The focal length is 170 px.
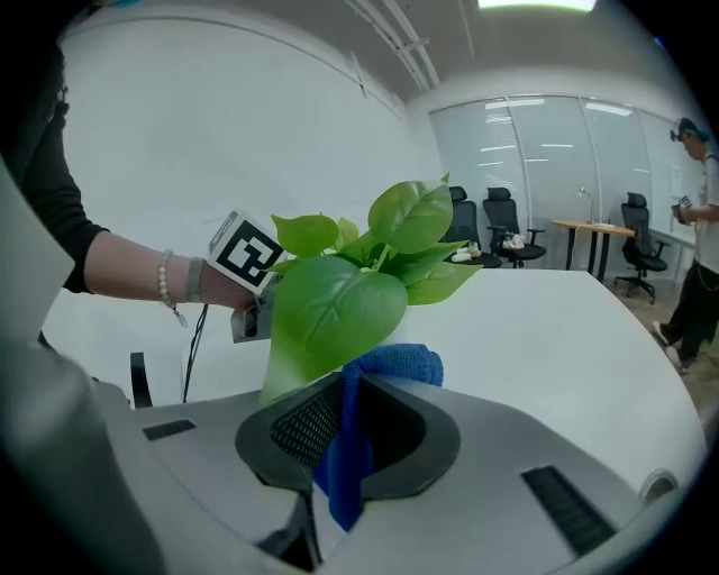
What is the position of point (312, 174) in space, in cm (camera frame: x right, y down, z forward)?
(-21.3, -52.1, 68.9)

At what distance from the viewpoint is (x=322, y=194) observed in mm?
745

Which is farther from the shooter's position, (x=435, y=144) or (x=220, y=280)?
(x=435, y=144)

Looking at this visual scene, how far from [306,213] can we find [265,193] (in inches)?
7.49

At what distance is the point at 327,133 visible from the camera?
728 millimetres

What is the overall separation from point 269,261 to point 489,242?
273.8 centimetres

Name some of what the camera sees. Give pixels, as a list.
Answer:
- low leaf (331, 309)

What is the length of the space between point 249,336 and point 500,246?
2277 mm

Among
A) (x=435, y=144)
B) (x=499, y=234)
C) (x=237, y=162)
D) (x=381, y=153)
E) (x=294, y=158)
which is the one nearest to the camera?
(x=237, y=162)

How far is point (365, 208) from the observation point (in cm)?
102.6

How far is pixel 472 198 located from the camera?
1926 millimetres

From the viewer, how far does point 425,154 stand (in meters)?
1.938

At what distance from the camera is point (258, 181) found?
0.501 metres

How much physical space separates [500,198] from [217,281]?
2639mm

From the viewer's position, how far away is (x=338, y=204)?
837 millimetres

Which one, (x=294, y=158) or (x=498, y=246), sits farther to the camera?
(x=498, y=246)

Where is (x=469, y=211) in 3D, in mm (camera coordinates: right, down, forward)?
(1221, -836, 1604)

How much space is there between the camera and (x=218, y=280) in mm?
156
